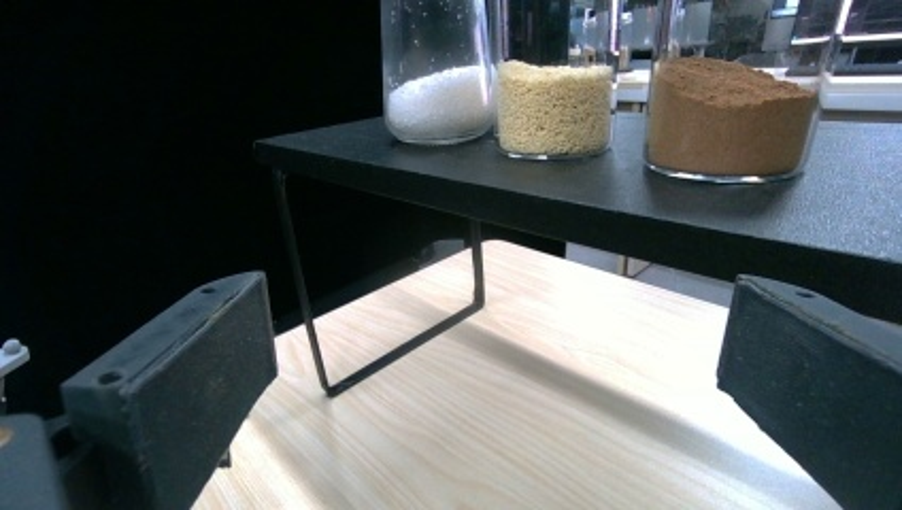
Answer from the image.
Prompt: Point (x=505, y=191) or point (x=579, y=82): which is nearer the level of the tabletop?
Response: Point (x=505, y=191)

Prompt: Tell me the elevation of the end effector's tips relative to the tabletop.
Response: Roughly 8.5 inches

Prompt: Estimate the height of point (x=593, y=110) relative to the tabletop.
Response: Roughly 9.4 inches

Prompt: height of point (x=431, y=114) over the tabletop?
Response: Roughly 9.3 inches

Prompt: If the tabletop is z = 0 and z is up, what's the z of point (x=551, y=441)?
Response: Roughly 0.0 inches

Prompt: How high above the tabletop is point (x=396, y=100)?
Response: Roughly 9.6 inches

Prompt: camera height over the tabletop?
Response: Roughly 10.6 inches

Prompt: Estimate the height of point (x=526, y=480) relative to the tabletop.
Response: Roughly 0.0 inches

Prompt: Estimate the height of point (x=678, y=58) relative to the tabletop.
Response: Roughly 10.2 inches

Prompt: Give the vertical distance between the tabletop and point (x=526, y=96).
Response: Roughly 9.7 inches

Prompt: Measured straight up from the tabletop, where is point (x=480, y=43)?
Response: Roughly 10.6 inches

